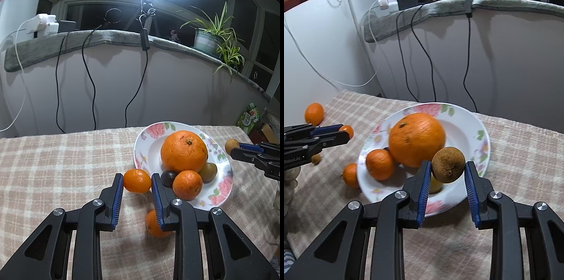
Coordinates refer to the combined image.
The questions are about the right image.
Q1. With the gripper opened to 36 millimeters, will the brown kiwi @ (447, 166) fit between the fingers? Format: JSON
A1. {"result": true}

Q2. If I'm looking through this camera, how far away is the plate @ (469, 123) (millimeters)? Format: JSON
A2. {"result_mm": 213}

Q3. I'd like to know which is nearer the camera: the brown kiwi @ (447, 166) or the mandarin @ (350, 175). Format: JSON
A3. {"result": "brown kiwi"}

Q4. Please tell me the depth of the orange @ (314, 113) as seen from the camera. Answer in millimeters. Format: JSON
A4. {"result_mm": 322}

